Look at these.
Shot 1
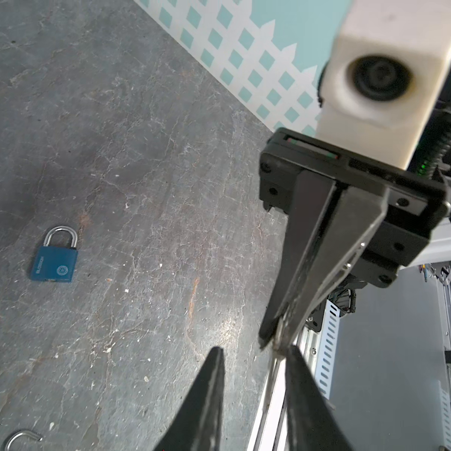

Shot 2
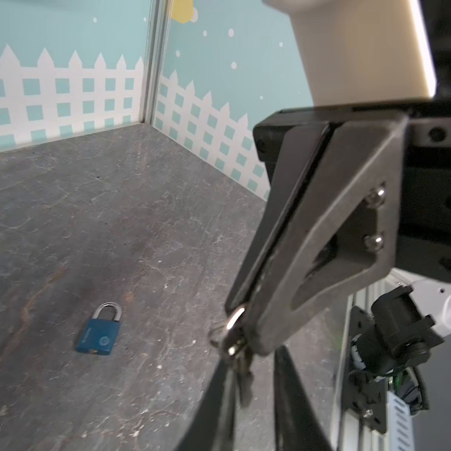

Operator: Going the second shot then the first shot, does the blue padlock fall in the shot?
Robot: no
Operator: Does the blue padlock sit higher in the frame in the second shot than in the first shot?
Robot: no
